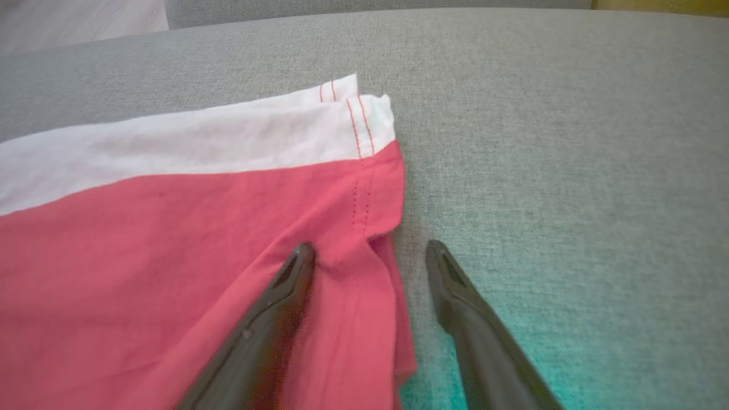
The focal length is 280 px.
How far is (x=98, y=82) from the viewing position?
0.175 meters

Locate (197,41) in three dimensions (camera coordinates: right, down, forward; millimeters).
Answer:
(-110, -123, 180)

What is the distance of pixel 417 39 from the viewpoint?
156 millimetres

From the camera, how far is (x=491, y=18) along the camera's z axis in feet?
0.525

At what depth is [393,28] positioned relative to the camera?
0.533 feet

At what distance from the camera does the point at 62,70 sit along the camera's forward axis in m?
0.193

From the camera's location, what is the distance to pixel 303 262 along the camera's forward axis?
0.305 ft

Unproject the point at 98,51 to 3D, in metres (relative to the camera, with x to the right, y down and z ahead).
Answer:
(-0.198, -0.131, 0.197)

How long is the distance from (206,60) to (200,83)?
24 mm

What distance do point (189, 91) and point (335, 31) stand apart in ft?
0.301

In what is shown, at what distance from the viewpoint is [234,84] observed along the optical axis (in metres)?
0.154

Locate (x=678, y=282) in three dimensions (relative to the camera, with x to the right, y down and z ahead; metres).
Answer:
(0.097, 0.017, 0.082)

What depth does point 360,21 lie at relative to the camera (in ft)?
0.556

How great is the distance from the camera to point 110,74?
0.582ft
